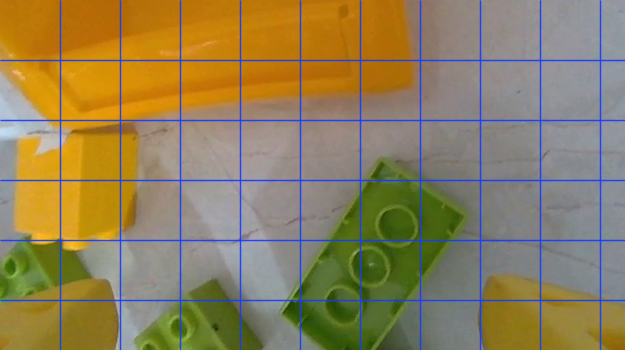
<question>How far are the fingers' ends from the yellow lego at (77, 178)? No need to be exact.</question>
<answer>Approx. 112 mm</answer>
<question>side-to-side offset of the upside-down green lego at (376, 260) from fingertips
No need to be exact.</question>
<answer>Right: 26 mm</answer>
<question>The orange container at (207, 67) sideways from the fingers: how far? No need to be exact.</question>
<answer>Left: 26 mm</answer>
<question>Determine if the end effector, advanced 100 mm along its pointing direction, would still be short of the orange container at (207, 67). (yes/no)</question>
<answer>No</answer>
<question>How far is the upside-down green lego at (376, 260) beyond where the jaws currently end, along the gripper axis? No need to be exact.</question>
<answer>Approx. 52 mm</answer>
